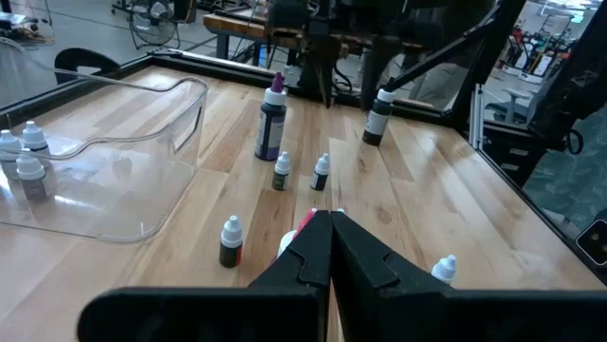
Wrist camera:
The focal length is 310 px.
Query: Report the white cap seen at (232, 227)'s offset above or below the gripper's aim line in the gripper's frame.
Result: You'd move 0.070 m down.
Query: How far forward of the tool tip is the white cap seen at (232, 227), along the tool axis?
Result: 0.123 m more.
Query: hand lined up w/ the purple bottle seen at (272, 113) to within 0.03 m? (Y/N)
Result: N
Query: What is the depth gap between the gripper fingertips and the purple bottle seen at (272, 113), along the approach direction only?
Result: Estimated 0.304 m.
